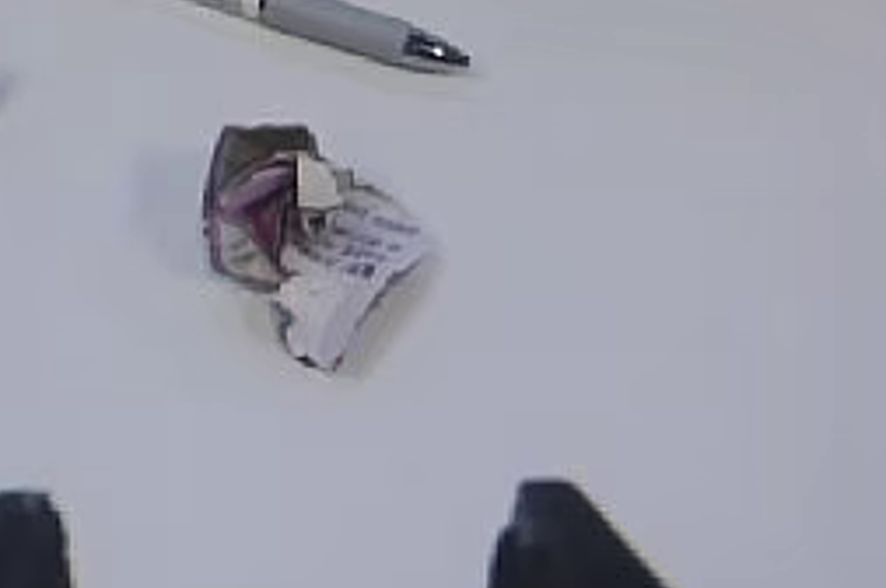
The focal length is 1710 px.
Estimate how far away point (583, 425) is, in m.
0.38
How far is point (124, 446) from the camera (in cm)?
37.3
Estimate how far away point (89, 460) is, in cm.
37.1
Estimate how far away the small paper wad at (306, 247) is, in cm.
38.3
